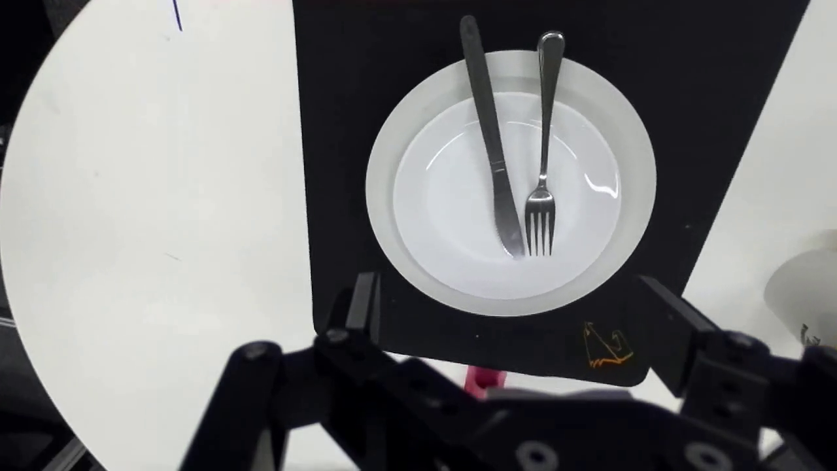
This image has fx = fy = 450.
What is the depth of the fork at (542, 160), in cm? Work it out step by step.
Real size: about 18.5 cm
Edges: (537, 254), (549, 31)
Size in pixels = sqrt((549 - 537)^2 + (254 - 31)^2) = 223 px
Distance = focal length * real size / size in pixels = 450 * 18.5 / 223 = 37.3 cm
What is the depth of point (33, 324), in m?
0.585
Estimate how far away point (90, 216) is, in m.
0.488
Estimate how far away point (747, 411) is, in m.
0.086
